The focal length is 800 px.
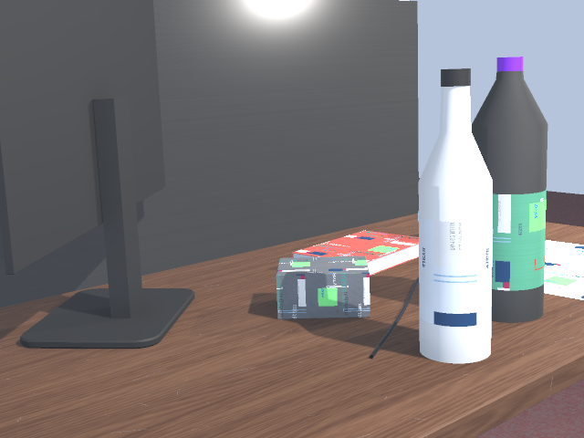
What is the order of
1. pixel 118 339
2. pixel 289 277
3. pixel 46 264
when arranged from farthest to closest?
pixel 46 264, pixel 289 277, pixel 118 339

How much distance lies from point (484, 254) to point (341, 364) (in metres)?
0.187

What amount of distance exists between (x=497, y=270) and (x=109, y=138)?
0.487m

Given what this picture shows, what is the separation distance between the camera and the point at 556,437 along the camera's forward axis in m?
2.133

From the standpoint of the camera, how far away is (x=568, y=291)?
3.507 ft

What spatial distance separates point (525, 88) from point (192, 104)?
60.7 cm

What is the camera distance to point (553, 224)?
1.497 meters

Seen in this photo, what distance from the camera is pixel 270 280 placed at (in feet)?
3.869

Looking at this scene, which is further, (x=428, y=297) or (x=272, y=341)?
(x=272, y=341)

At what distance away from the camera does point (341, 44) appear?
5.110ft

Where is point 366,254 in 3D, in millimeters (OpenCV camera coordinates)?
(114, 54, 1222)

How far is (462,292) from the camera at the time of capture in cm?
81.5

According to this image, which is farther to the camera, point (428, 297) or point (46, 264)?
point (46, 264)

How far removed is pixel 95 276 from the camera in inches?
49.62

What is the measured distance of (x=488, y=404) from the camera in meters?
0.734

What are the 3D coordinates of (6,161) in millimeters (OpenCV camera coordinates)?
(-259, -52, 726)

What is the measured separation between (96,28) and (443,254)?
49.3 cm

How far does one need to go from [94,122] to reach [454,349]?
0.490m

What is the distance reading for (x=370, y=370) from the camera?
819 mm

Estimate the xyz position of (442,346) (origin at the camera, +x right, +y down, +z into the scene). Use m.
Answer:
(0.157, 0.133, 0.832)

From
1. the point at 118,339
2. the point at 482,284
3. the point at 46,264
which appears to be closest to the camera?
the point at 482,284

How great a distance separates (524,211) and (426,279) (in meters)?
0.175
